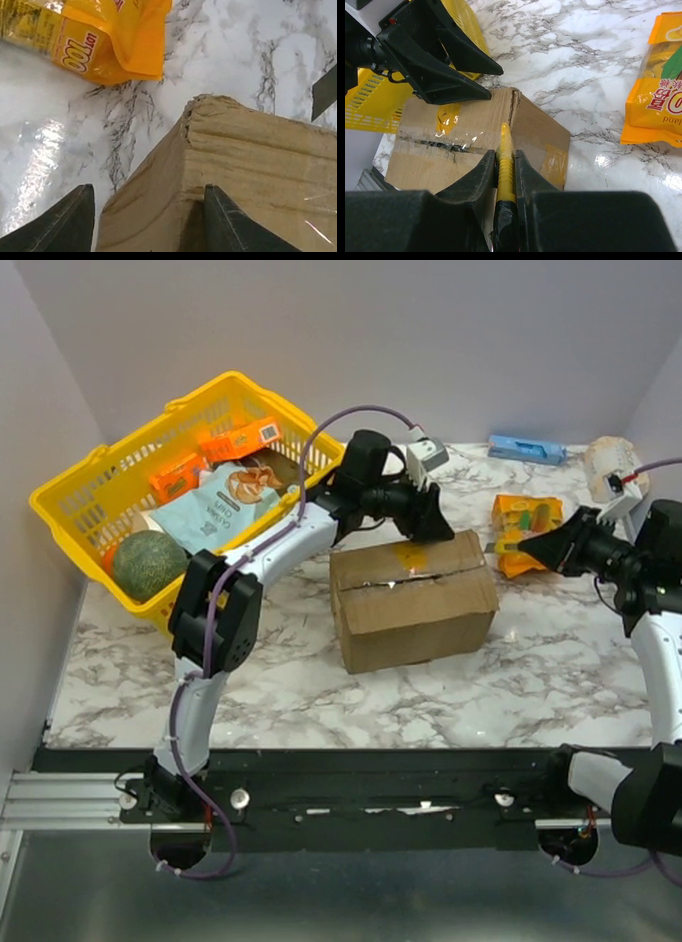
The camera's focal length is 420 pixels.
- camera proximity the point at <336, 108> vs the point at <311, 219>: The point at <311, 219>.
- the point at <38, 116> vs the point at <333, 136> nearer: The point at <333, 136>.
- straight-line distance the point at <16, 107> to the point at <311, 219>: 0.24 metres.
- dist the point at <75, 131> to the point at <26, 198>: 0.07 metres.
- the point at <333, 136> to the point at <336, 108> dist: 0.29 metres.
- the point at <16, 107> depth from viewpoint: 0.32 metres.
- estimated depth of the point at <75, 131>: 0.33 metres.
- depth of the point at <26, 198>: 0.30 metres.
